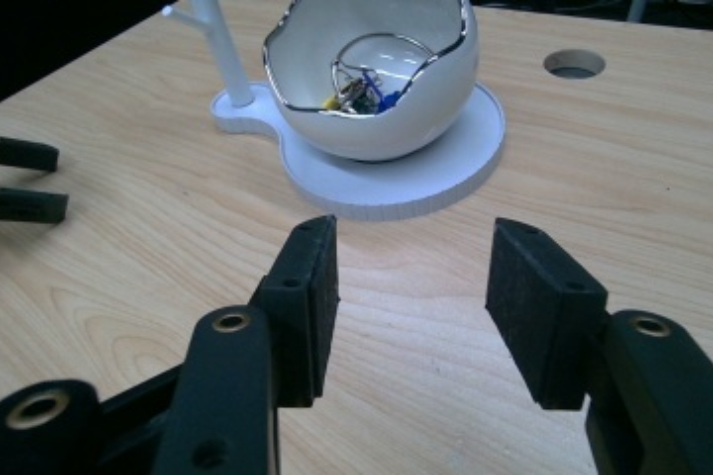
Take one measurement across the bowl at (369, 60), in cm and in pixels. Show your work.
Actual size ≈ 12.6 cm
Opposite edges: (270, 80), (474, 80)
Size in the image = 474 - 270 = 204 px
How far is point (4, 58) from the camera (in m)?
0.749
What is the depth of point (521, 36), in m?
0.410
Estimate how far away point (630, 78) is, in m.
0.345
